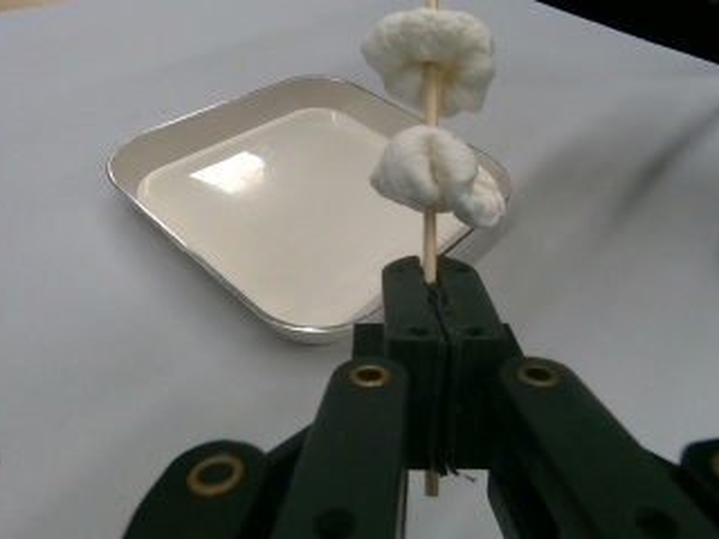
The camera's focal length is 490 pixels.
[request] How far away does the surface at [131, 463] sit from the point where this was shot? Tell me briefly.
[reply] The surface at [131, 463] sits 15.1 cm from the camera.
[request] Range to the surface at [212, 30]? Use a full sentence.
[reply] The camera is separated from the surface at [212, 30] by 37.0 cm.
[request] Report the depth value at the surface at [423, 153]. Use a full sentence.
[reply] The surface at [423, 153] has a depth from the camera of 9.6 cm.
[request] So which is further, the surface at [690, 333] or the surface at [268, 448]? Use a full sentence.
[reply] Comparing the surface at [268, 448] and the surface at [690, 333], the more distant object is the surface at [690, 333].
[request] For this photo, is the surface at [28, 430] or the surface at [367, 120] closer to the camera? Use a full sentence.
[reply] Between the surface at [28, 430] and the surface at [367, 120], the one closer to the camera is the surface at [28, 430].
